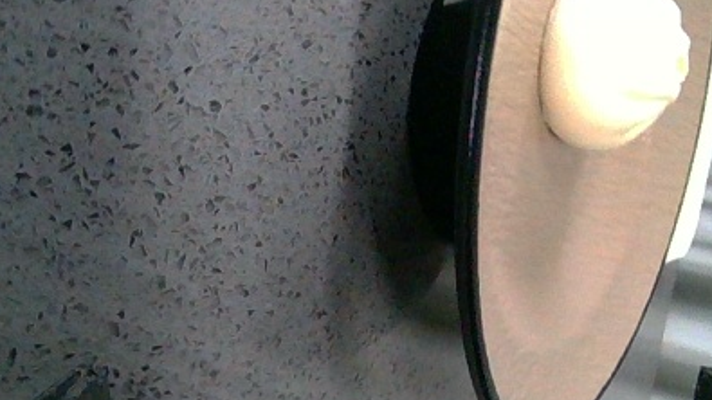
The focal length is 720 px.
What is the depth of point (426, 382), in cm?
26.5
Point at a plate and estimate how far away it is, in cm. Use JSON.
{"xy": [601, 309], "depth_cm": 28.8}
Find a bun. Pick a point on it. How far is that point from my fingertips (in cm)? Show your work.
Where the fingertips would meet: at (386, 389), depth ≈ 10.0 cm
Bun: at (613, 54), depth ≈ 21.4 cm
Forward = object depth − fingertip depth = 21.4 − 10.0 = 11.4 cm
Right of the fingertips ≈ 7.7 cm
Down from the fingertips ≈ -7.5 cm
Total distance = √(forward² + right² + down²) = √(11.4² + 7.7² + (-7.5)²) = 15.7 cm
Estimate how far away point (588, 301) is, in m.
0.284
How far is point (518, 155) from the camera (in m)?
0.231
